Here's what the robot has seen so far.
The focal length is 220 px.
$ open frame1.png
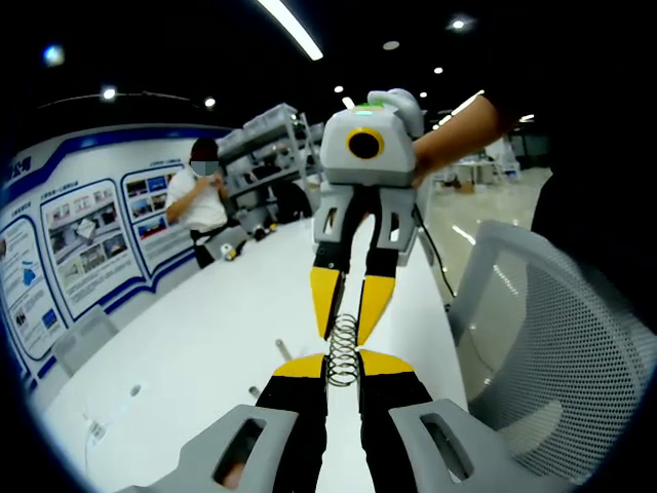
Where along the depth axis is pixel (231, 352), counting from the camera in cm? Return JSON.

{"estimate_cm": 36.3}

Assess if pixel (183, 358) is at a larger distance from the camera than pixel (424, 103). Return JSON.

{"estimate": false}

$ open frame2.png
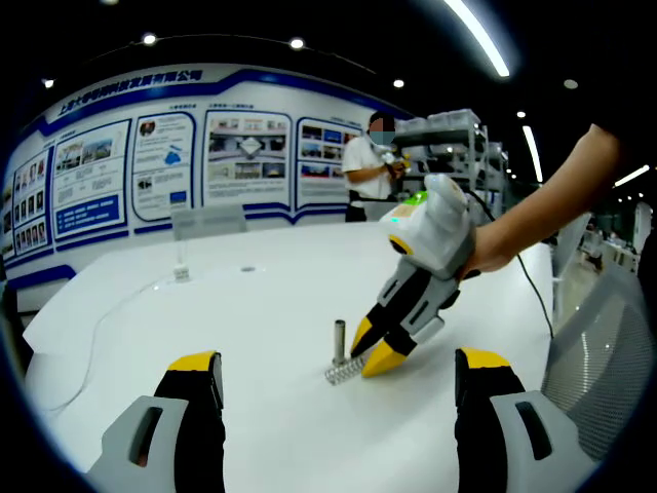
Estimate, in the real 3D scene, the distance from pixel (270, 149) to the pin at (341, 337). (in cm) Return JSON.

{"estimate_cm": 227.7}

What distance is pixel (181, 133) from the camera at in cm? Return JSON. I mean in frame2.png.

{"estimate_cm": 147.9}

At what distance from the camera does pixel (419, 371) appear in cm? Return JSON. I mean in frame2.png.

{"estimate_cm": 20.7}

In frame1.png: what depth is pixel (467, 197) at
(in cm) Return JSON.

{"estimate_cm": 370.4}

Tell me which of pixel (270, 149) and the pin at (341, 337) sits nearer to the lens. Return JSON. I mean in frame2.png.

{"estimate": "pin at (341, 337)"}

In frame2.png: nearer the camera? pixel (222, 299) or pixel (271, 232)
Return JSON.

{"estimate": "pixel (222, 299)"}

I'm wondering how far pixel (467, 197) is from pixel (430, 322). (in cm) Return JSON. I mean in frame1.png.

{"estimate_cm": 438.8}

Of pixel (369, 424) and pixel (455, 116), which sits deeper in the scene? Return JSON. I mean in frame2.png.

{"estimate": "pixel (455, 116)"}

